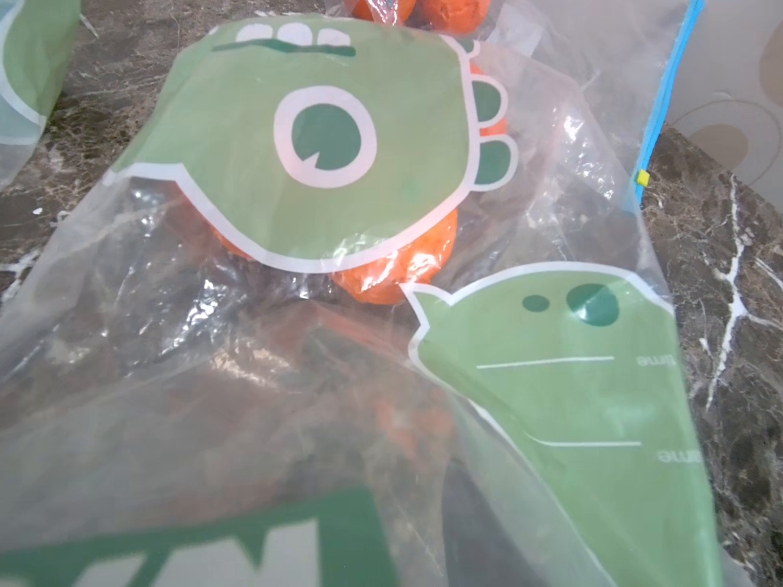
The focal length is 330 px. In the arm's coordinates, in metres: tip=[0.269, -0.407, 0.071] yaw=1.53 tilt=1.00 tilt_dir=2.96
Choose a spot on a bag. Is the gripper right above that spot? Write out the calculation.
Bag: at (375, 204)
Spot straight below the gripper: (347, 482)
Gap right in the image: about -0.001 m
Gap up in the image: about 0.096 m
Image right, in the arm's axes = (cos(yaw), sin(yaw)) = (cos(1.53), sin(1.53)) = (0.041, 0.999)
Image up, in the arm's axes = (-sin(yaw), cos(yaw)) = (-0.999, 0.041)
Move = gap right * image right + gap up * image up = -0.001 * (0.041, 0.999) + 0.096 * (-0.999, 0.041) = (-0.096, 0.003) m
New position = tip + move = (0.269, -0.407) + (-0.096, 0.003) = (0.173, -0.404) m
Length of the move = sqrt((-0.096)^2 + 0.003^2) = 0.096 m
Lined up (within 0.02 m)? 0.096 >= 0.02, so no
